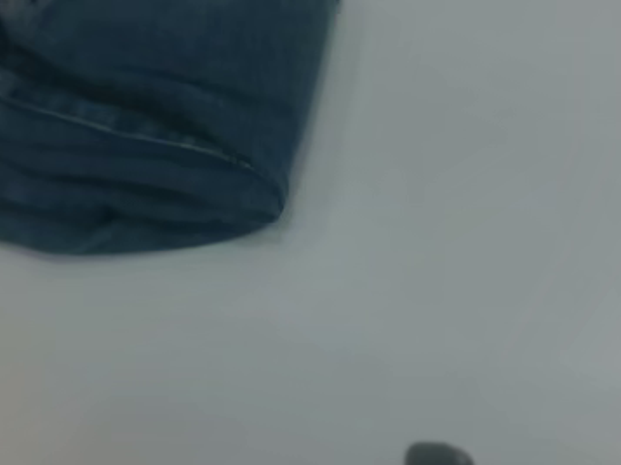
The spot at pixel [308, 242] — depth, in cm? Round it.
55 centimetres

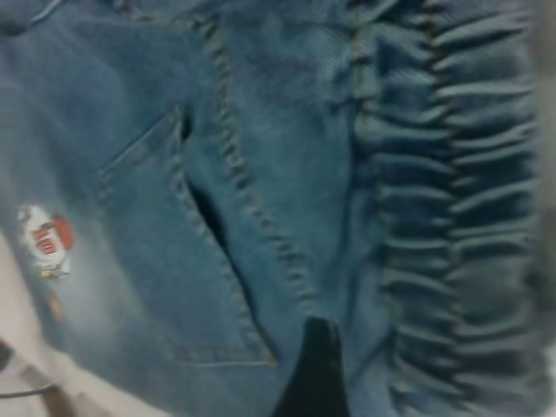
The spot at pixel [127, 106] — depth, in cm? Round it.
26 centimetres

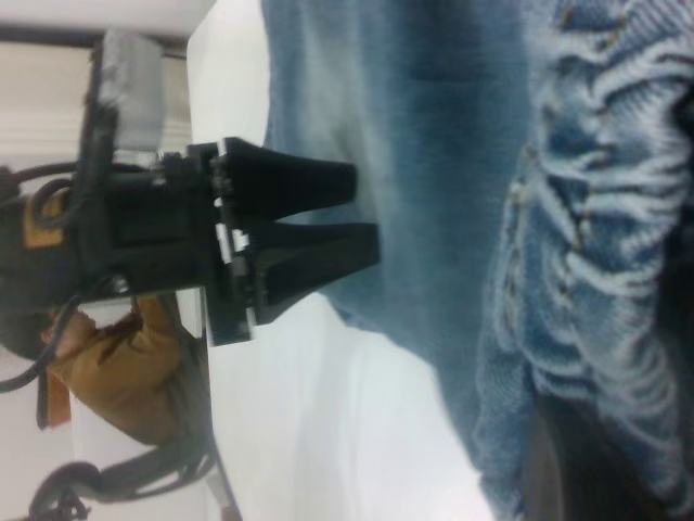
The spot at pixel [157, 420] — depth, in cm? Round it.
207 centimetres

